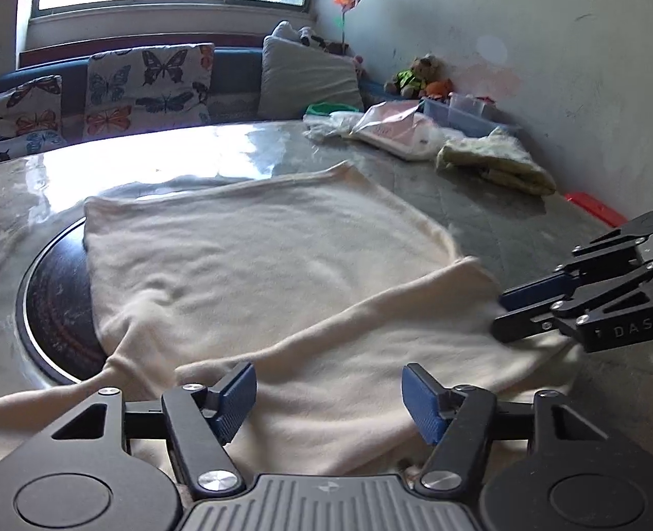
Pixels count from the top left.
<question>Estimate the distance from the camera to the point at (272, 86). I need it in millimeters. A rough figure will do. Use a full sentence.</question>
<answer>The distance between the lens and the point at (272, 86) is 1787 mm.</answer>
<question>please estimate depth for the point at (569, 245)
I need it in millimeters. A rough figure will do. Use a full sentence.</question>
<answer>From where the picture was taken, the point at (569, 245) is about 395 mm away.</answer>
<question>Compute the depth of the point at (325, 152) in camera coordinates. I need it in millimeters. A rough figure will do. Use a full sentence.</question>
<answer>From where the picture was taken, the point at (325, 152) is about 503 mm away.</answer>
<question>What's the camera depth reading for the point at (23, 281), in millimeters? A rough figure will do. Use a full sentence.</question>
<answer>The point at (23, 281) lies at roughly 213 mm from the camera.</answer>
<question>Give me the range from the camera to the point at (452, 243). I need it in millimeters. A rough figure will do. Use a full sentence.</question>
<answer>Along the camera's viewing axis, the point at (452, 243) is 301 mm out.</answer>
